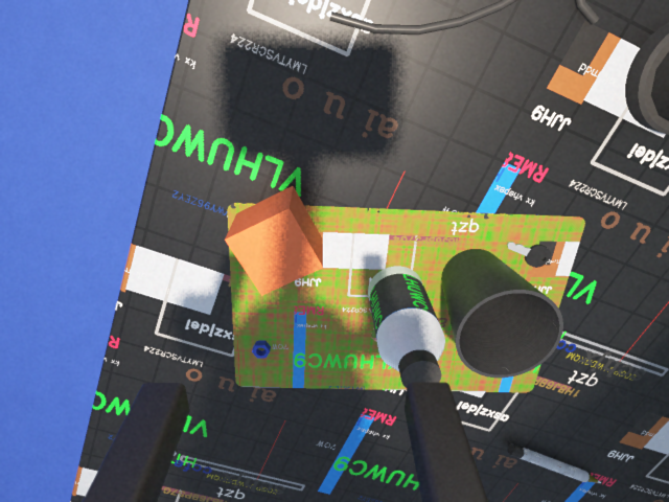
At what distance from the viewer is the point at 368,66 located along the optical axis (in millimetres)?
359

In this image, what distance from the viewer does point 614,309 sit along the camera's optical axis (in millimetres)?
467

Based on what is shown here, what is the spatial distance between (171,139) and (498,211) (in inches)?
11.56

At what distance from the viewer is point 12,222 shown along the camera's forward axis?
4.267ft

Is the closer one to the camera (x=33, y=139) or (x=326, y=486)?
(x=326, y=486)

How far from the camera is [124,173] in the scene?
125.0 centimetres

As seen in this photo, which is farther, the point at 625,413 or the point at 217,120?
the point at 625,413

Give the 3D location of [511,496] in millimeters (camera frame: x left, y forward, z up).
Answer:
(-230, 589, -318)

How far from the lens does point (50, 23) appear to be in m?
1.088

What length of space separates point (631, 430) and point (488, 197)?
36.7 centimetres

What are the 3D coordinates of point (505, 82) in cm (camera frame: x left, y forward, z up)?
(-13.8, 36.8, 13.7)

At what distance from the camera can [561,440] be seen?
0.548m

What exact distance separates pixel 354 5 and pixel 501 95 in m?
0.138

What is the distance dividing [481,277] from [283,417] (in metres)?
0.285

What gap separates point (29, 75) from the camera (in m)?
1.136

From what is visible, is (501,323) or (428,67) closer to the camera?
(428,67)

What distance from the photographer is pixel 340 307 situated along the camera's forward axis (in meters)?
0.456
